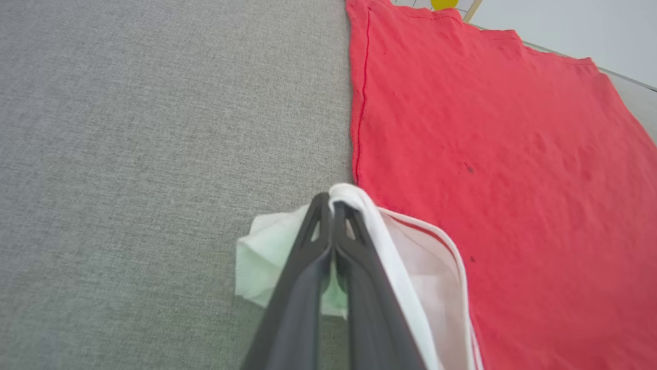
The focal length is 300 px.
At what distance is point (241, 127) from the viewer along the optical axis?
0.600 ft

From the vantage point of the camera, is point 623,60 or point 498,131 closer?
point 498,131

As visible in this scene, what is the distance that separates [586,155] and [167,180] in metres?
0.331

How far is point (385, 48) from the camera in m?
0.264

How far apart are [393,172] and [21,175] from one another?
0.200 meters

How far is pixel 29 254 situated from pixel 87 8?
0.186m

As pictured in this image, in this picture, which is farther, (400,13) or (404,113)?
(400,13)

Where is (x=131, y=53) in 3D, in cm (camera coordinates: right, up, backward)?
(-13.1, 8.8, -19.3)

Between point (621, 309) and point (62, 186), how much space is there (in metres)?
0.331

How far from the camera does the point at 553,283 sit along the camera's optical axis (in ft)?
0.604

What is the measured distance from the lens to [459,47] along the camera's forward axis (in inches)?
11.94

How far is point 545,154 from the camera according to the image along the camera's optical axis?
0.247m

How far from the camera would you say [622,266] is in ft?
0.682

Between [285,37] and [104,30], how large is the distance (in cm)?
12.9

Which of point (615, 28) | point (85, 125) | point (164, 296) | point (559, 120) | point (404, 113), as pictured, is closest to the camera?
point (164, 296)

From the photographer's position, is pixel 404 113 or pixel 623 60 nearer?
pixel 404 113

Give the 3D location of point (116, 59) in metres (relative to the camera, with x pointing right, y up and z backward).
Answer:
(-0.138, 0.082, -0.187)

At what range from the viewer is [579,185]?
0.238 metres

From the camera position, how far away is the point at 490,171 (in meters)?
0.217

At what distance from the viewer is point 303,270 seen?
0.073 meters

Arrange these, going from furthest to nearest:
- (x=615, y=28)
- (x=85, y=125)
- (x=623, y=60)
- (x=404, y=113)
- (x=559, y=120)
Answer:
1. (x=623, y=60)
2. (x=615, y=28)
3. (x=559, y=120)
4. (x=404, y=113)
5. (x=85, y=125)

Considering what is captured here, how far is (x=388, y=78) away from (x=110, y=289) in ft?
0.731

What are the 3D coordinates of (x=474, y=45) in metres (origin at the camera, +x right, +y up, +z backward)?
(0.156, 0.150, -0.320)
